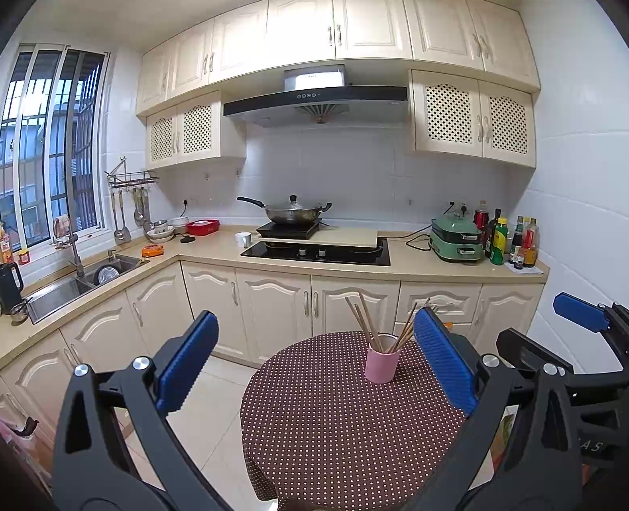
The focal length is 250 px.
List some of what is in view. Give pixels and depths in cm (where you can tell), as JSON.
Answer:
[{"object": "beige counter", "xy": [410, 259], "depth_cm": 112.3}, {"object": "brown dotted cloth", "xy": [339, 426], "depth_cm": 42.9}, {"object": "green cooker", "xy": [456, 241], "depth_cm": 100.0}, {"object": "cooktop", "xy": [288, 230], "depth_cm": 122.1}, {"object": "sink", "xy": [75, 281]}, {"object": "pink cup", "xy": [381, 366], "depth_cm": 52.2}]

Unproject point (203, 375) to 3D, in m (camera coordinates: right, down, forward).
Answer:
(-0.709, 0.779, 1.336)

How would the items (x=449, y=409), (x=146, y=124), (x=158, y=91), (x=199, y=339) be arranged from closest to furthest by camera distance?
(x=199, y=339) → (x=449, y=409) → (x=158, y=91) → (x=146, y=124)

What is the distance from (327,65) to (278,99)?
313 millimetres

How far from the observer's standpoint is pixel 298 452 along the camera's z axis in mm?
367

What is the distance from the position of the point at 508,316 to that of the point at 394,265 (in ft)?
2.225

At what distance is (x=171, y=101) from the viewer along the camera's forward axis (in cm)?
115.0

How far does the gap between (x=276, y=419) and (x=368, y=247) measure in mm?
919

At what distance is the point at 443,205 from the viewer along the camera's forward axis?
1345mm

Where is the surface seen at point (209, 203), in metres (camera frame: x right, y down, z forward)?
(-0.809, -0.390, 1.743)

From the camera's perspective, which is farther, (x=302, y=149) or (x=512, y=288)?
(x=302, y=149)

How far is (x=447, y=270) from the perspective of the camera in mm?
976

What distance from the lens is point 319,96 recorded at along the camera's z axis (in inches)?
34.94

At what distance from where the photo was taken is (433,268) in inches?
39.71

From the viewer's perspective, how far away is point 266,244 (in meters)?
1.378

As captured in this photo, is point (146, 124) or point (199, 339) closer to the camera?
point (199, 339)

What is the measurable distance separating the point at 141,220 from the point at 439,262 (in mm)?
1911

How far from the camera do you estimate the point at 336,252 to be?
1234 mm
